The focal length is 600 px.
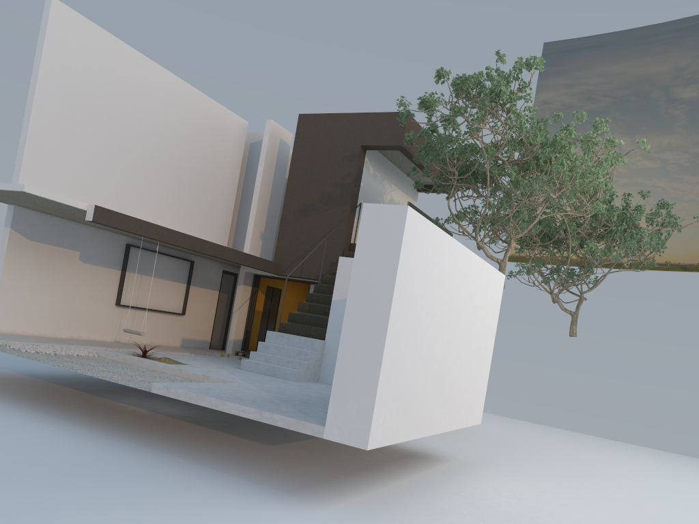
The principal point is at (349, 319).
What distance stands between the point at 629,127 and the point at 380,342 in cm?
1995

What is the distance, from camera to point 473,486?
7.87m

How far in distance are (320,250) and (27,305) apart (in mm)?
5862

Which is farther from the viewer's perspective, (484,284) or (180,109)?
(180,109)

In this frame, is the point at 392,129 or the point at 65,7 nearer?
the point at 65,7

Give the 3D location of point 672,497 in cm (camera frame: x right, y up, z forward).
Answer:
(510, -281, 951)

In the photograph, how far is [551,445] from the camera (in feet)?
43.5

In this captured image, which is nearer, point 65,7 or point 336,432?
point 336,432

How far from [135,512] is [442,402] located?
3.99 m

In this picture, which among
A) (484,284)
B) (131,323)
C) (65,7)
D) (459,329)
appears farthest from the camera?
(131,323)

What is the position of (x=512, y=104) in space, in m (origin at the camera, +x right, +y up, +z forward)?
(2.56, 3.38, 9.46)

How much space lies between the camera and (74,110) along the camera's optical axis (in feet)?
35.7

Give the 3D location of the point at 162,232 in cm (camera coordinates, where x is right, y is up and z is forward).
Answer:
(-328, 152, 1057)

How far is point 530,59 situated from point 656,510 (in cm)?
680

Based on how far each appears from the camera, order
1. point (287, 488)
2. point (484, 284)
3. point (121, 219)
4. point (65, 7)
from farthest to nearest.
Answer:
point (65, 7) > point (121, 219) > point (484, 284) > point (287, 488)

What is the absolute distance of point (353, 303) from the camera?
19.4 feet

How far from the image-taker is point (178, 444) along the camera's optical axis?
7403 mm

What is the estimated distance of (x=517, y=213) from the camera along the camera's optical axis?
38.5 feet

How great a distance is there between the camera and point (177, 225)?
13.5 metres

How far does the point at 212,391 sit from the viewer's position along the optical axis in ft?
23.3

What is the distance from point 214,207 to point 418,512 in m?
10.3

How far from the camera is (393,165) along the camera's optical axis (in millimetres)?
14741

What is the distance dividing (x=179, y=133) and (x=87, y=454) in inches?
350
